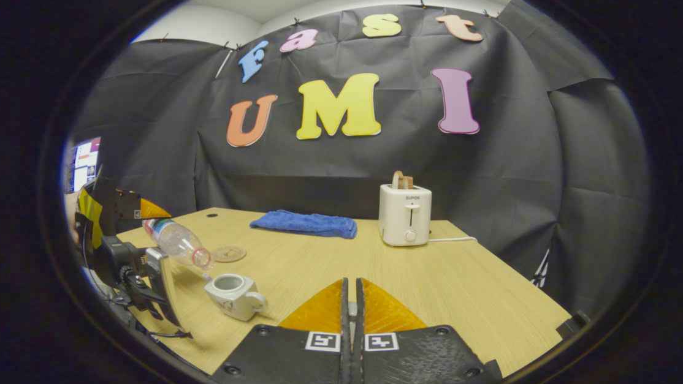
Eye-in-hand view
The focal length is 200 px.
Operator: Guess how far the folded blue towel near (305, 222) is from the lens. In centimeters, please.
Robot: 65.3 centimeters
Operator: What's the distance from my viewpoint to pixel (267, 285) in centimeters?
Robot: 29.5 centimeters
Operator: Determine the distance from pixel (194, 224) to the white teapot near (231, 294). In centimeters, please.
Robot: 61.6 centimeters
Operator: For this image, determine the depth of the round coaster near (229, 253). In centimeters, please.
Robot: 40.2 centimeters
